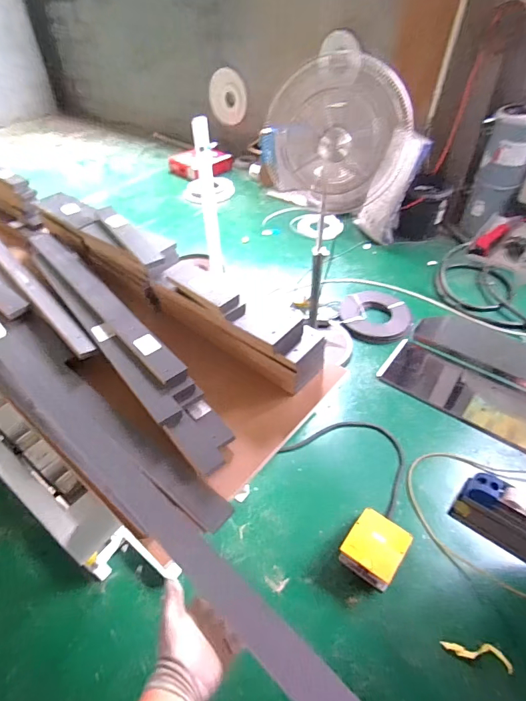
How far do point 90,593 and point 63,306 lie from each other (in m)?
0.94

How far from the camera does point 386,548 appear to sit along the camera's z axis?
4.526ft

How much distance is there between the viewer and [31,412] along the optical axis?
3.053ft

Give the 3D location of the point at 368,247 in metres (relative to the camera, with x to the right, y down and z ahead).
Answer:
(0.711, -0.698, 2.762)

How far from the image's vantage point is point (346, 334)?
2180 millimetres

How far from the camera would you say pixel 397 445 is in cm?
173.0

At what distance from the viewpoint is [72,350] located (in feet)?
3.23

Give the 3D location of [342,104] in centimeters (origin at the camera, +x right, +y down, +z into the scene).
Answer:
(25.6, -78.9, 131.0)

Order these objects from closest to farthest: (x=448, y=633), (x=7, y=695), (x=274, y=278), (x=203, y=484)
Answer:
(x=203, y=484) < (x=7, y=695) < (x=448, y=633) < (x=274, y=278)

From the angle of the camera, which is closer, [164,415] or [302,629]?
[164,415]

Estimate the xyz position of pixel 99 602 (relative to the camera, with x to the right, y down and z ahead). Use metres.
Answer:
(-0.526, 0.809, 1.311)

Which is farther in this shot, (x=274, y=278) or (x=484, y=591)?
(x=274, y=278)

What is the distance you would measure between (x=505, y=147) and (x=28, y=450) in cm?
278.8

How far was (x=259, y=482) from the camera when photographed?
161.4 centimetres

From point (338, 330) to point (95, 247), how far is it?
1.34 meters

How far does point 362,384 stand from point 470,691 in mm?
1129

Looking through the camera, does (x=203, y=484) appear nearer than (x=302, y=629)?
Yes

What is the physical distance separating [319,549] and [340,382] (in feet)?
2.52

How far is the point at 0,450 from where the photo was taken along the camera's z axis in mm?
914

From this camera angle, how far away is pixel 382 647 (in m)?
1.26

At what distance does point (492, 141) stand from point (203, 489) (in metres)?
2.63

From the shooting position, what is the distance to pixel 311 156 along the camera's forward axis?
1385 mm

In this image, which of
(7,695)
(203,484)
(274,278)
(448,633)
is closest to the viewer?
(203,484)
